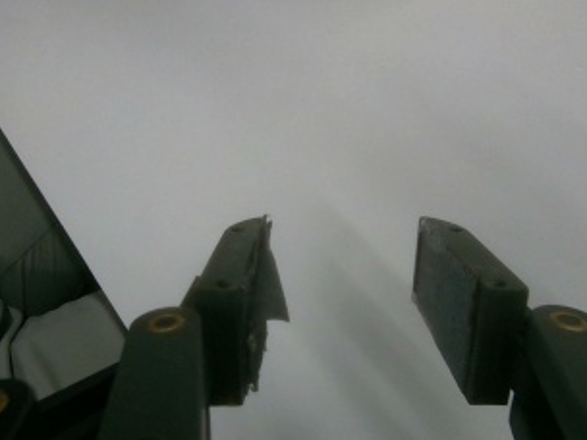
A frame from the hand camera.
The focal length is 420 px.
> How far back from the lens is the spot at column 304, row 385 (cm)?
That's 14.0 centimeters.
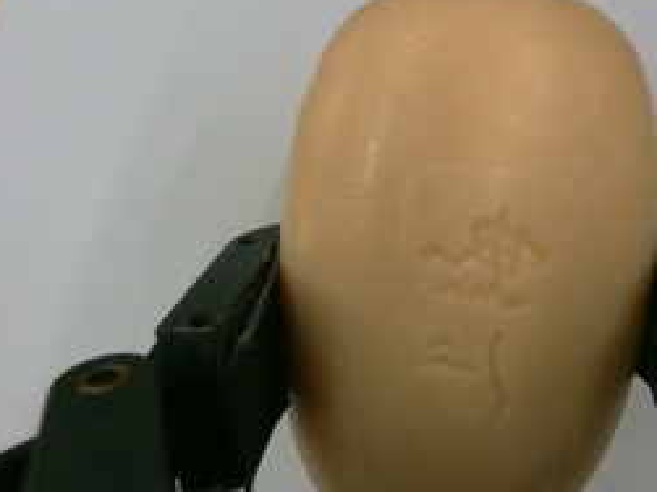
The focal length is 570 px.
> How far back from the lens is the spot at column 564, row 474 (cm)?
That's 8.2 centimeters.
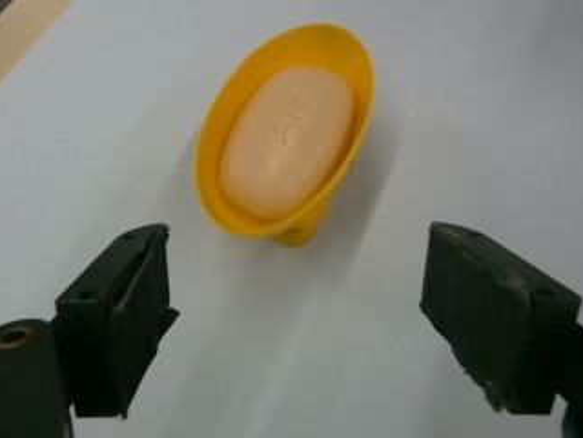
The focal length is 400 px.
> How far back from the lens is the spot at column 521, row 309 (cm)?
That's 6.9 centimeters.
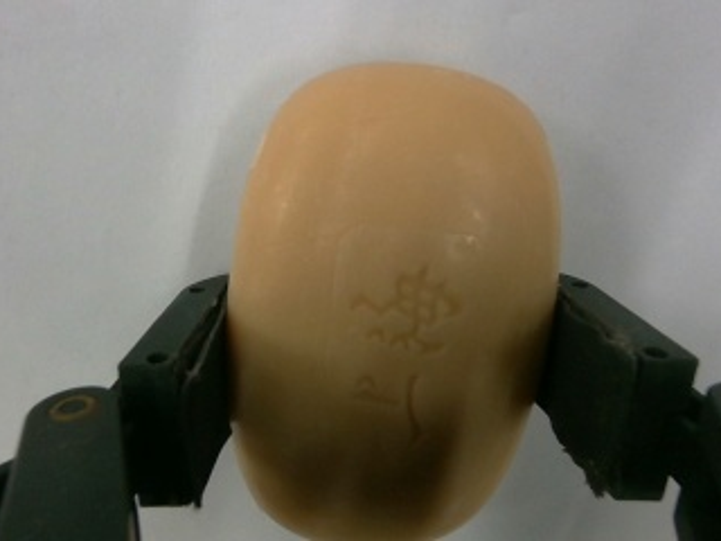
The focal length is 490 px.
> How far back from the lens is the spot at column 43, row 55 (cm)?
That's 9.2 centimeters.
